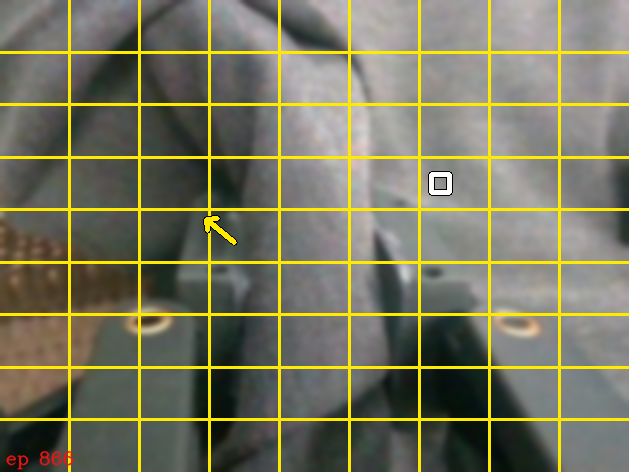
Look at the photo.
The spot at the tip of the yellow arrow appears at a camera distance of 8.9 cm.
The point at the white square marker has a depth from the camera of 11.9 cm.
